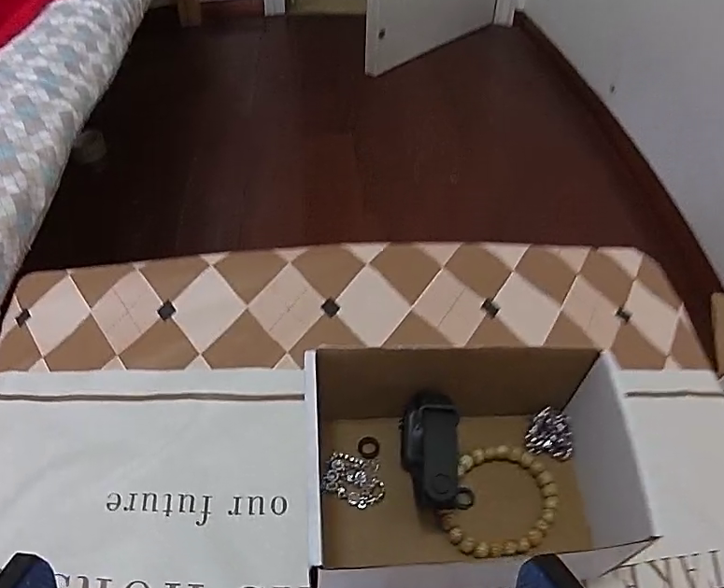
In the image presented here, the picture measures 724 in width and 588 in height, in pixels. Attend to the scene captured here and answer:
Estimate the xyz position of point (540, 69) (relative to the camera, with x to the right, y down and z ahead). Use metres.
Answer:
(0.623, -0.784, 1.808)

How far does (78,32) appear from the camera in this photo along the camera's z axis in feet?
2.574

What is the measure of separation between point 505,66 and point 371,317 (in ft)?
5.419

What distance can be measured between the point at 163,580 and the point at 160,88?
1575 mm

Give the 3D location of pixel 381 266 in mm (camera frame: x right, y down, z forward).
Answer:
(16, -22, 454)

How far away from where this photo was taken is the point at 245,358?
0.386 m

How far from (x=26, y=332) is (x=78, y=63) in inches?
21.46

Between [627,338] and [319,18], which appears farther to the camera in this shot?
[319,18]

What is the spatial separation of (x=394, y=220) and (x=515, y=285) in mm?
758

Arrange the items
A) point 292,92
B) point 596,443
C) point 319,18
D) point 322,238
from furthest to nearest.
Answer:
1. point 319,18
2. point 292,92
3. point 322,238
4. point 596,443

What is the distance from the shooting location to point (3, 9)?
84.1 cm

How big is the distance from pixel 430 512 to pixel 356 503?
0.045 metres

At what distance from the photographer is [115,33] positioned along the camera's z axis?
87.3 centimetres

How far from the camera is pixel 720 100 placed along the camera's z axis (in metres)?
1.016

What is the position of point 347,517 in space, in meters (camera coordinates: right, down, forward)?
(-0.007, 0.129, 0.315)

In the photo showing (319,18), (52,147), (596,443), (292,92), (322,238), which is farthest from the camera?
(319,18)

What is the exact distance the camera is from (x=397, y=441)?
0.352m

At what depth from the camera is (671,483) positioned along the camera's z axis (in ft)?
1.136

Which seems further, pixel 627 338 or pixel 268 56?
pixel 268 56

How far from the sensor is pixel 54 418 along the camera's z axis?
34.2 cm

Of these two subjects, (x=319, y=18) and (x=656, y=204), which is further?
(x=319, y=18)

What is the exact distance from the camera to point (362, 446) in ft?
1.133

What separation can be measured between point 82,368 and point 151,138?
114.8 cm
